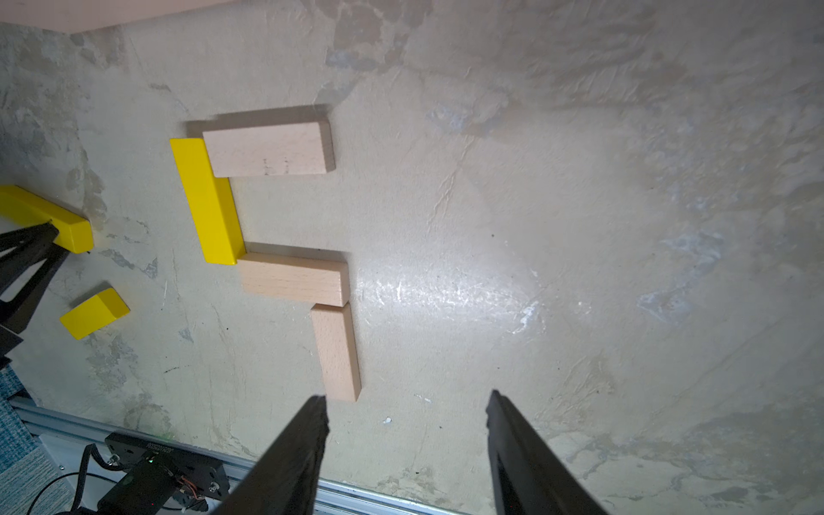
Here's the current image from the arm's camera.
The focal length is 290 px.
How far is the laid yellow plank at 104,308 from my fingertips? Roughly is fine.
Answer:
38 centimetres
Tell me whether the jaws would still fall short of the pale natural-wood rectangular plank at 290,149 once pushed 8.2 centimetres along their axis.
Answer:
yes
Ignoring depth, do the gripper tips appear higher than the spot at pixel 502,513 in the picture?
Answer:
yes
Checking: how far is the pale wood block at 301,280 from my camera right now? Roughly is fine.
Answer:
22 centimetres
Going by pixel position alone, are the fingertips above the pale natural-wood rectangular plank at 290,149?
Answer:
no
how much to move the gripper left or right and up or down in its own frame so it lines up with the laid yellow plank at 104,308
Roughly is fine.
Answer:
32 centimetres to the left; 9 centimetres down
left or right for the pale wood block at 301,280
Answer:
left
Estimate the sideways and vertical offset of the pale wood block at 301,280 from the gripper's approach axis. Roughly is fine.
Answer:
8 centimetres to the left; 3 centimetres down
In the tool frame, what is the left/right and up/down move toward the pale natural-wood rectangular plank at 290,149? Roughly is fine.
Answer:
8 centimetres to the left; 6 centimetres up
